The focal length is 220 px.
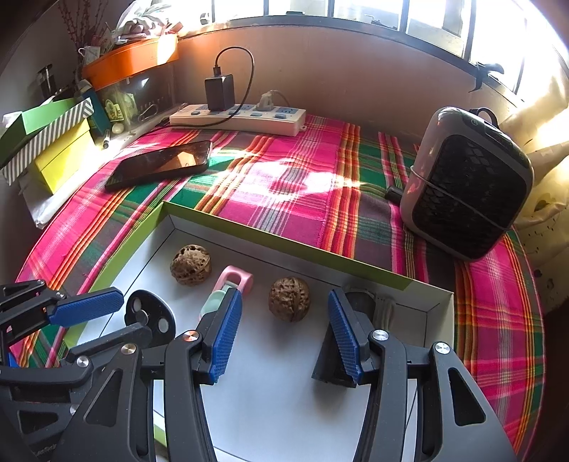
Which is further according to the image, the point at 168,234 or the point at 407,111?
the point at 407,111

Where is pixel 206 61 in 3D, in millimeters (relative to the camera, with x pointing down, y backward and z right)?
(-428, -377, -185)

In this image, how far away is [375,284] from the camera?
0.455ft

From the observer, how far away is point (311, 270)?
154 millimetres

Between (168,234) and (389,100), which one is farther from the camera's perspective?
(389,100)

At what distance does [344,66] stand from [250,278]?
42.0 cm

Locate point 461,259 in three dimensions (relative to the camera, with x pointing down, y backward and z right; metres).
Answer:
(0.021, -0.167, 0.181)

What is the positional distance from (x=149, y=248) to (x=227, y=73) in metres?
0.457

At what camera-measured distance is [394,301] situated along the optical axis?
0.143 metres

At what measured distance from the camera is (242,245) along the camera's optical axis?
0.165 metres

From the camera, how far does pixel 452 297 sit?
11.4 cm

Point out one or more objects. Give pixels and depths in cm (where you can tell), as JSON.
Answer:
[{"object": "walnut", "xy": [289, 299], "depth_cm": 12.8}, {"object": "small heater", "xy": [469, 185]}, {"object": "plaid cloth", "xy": [292, 185], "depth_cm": 22.8}, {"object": "phone", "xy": [160, 164], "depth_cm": 24.6}, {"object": "power strip", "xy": [238, 119], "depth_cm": 31.1}]

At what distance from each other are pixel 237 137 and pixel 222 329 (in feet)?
0.983

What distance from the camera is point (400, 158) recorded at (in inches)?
11.68

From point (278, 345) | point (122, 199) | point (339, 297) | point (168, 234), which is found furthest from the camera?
point (122, 199)

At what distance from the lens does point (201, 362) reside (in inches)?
2.58

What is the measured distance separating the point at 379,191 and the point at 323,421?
9.23 inches

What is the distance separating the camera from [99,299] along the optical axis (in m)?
0.098
